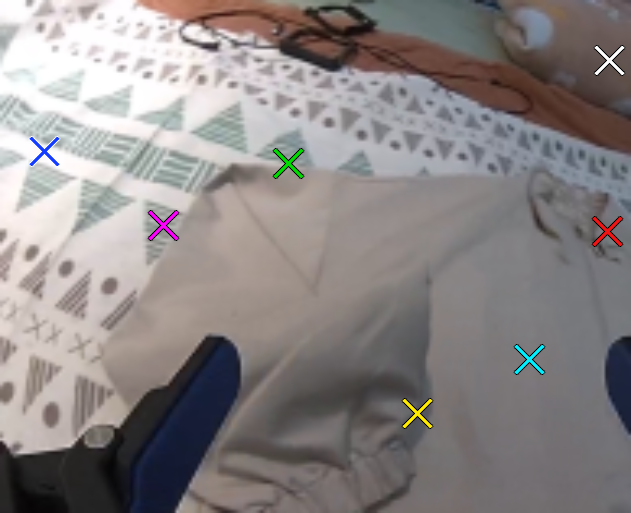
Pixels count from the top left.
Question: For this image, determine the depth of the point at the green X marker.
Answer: ~49.6 cm

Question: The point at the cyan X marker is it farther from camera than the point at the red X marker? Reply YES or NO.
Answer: NO

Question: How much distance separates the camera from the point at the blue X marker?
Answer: ~43.3 cm

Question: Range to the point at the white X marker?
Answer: ~76.6 cm

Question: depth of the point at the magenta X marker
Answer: ~40.3 cm

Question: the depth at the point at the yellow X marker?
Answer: ~32.1 cm

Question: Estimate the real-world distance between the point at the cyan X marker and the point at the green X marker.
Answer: ~31.9 cm

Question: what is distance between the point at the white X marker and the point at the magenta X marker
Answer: ~92.9 cm

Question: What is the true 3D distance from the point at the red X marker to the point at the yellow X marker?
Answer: ~38.8 cm

